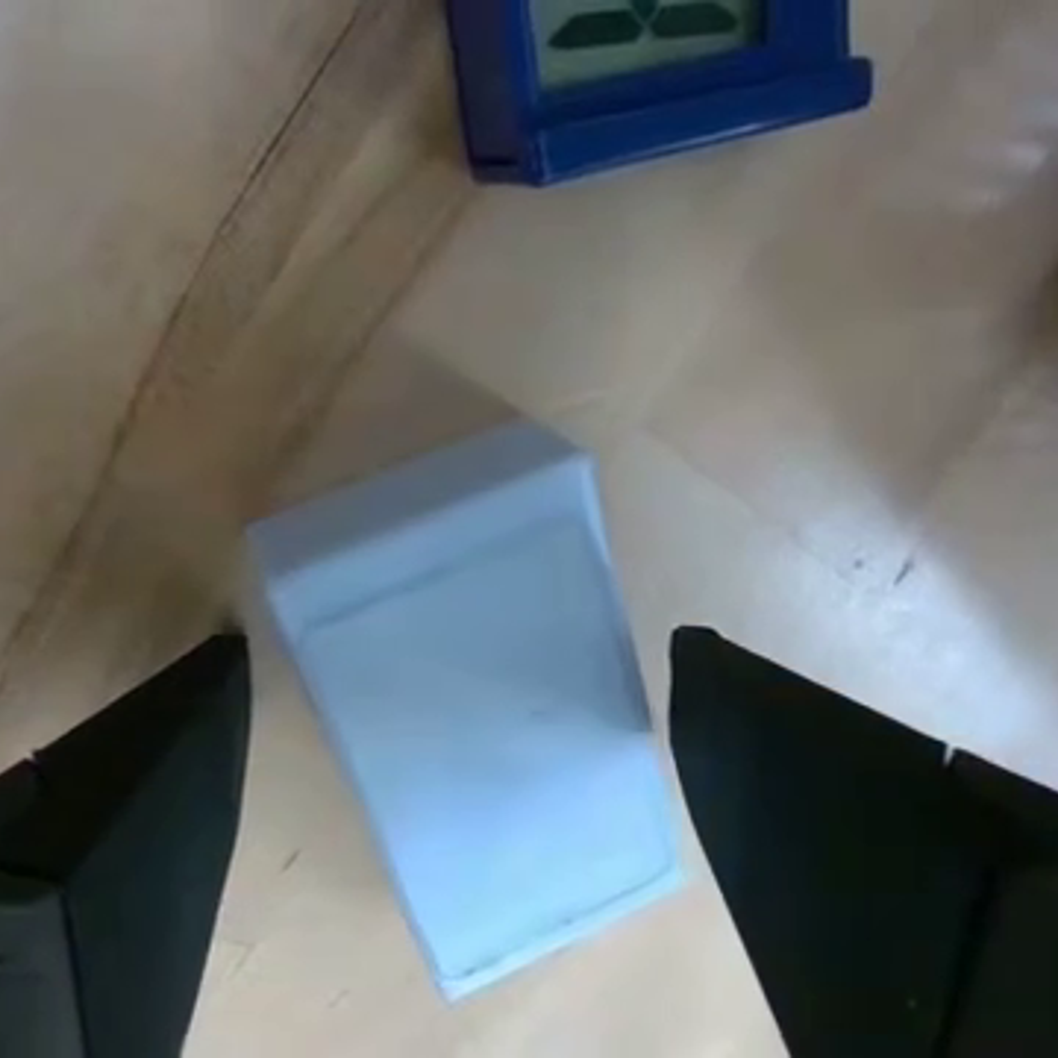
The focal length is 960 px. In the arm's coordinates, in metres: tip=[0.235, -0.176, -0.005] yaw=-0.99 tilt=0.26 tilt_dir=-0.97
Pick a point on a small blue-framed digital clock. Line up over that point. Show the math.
Small blue-framed digital clock: pixel (606, 83)
Spot straight below the gripper: (482, 689)
Offset right in the picture ≈ 0.007 m
Offset up in the picture ≈ 0.062 m
Picture right, in the arm's axes = (cos(yaw), sin(yaw)) = (cos(-0.99), sin(-0.99)) = (0.549, -0.836)
Picture up, in the arm's axes = (-sin(yaw), cos(yaw)) = (0.836, 0.549)
Move = offset right · picture right + offset up · picture up = 0.007 · (0.549, -0.836) + 0.062 · (0.836, 0.549) = (0.056, 0.028) m
New position = tip + move = (0.235, -0.176) + (0.056, 0.028) = (0.291, -0.148) m
Distance to move = √(0.056² + 0.028²) = 0.063 m
Lined up before moving (within 0.02 m)? 0.063 ≥ 0.02, so no
